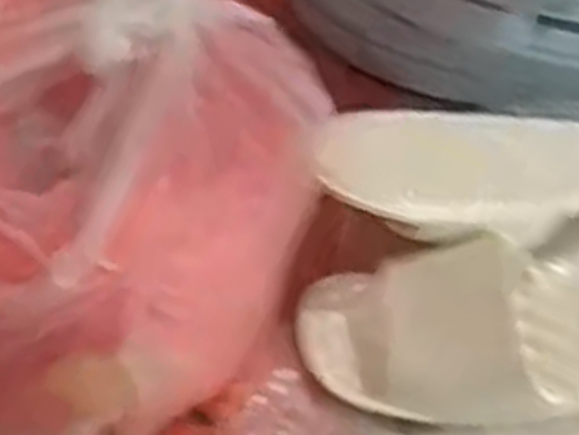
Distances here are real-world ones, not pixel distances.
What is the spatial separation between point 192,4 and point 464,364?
0.25 metres

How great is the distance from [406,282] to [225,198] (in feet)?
0.46

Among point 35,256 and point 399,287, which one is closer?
point 35,256

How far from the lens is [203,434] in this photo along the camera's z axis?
2.147 feet

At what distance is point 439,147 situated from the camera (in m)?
0.73

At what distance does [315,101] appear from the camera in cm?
68.3

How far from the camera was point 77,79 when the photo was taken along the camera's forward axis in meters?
0.64

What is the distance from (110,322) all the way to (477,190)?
0.25m

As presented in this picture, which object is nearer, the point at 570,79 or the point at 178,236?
the point at 178,236

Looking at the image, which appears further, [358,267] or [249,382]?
[358,267]

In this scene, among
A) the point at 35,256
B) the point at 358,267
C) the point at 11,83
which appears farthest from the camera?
the point at 358,267

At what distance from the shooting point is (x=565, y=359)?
2.177 ft

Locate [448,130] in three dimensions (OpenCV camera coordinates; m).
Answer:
(0.097, -0.053, 0.741)

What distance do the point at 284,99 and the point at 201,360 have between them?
14.6 centimetres

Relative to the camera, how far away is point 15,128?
24.09 inches

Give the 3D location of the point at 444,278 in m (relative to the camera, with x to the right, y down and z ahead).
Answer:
(0.085, 0.033, 0.666)

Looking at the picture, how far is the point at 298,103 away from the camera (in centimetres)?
66.5

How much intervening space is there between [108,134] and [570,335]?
27.6 cm

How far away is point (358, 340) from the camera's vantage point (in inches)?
27.09

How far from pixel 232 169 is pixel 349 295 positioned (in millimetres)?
157

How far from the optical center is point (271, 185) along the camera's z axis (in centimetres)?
61.3

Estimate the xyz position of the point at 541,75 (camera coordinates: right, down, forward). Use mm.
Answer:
(169, -95, 807)

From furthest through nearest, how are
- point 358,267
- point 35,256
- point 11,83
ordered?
point 358,267 > point 11,83 > point 35,256
